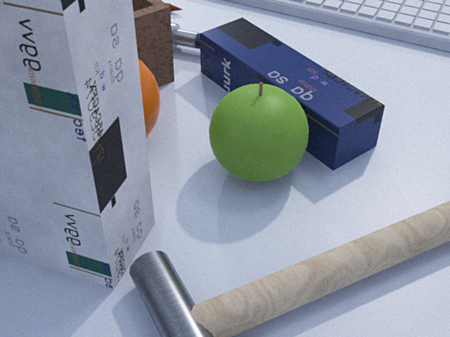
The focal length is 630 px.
### Along the viewing direction, how far away is the box at [313, 86] in cm? Digits only.
49.6

### Estimate the distance between the camera and the spot at pixel [202, 270]. Use cm. Digits only.
41.2

### Camera distance of the spot at pixel [348, 164] in cm? Digits only.
49.1

### What's the camera's distance to the spot at pixel [11, 186] in cm? Digits only.
36.7

### Ranking the spot at pixel [40, 139] and the spot at pixel [394, 241] by distance from the camera, which comes out farther?
spot at pixel [394, 241]

